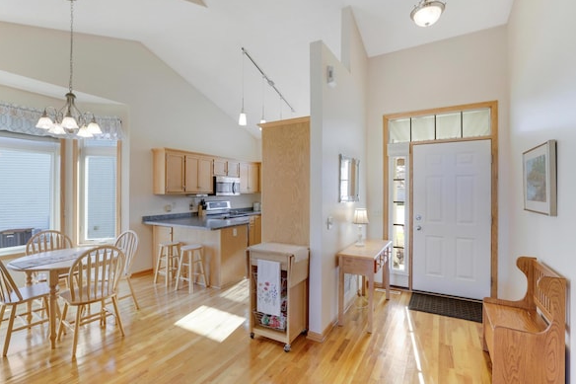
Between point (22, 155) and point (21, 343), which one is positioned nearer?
point (21, 343)

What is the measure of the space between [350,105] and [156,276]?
3.69 metres

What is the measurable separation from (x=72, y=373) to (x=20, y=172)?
3107mm

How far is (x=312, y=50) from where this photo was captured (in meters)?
2.64

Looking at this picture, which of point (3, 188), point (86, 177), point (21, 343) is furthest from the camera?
point (86, 177)

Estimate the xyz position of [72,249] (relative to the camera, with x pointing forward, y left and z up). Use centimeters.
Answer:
(325, 248, -66)

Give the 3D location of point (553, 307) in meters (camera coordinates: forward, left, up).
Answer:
(1.81, -1.74, -0.75)

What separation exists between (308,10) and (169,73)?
294 centimetres

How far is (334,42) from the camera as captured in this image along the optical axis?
3.81 metres

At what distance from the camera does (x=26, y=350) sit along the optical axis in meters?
2.49

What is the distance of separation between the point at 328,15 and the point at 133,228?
13.9 ft

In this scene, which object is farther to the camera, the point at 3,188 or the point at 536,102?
the point at 3,188

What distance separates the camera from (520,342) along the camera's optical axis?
190 cm

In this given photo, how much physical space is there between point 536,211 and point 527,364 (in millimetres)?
1159

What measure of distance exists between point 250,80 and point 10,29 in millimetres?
3110

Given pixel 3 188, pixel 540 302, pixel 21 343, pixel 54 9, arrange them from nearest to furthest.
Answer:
pixel 540 302 → pixel 21 343 → pixel 54 9 → pixel 3 188

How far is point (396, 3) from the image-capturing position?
3.23 m

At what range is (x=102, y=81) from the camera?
4.13 m

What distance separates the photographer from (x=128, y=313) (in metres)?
3.25

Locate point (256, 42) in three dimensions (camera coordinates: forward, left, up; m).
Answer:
(4.10, 0.45, 2.18)

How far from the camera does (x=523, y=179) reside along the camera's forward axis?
8.77ft

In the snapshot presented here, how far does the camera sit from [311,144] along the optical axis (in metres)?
2.70

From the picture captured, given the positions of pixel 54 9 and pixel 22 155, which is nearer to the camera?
pixel 54 9
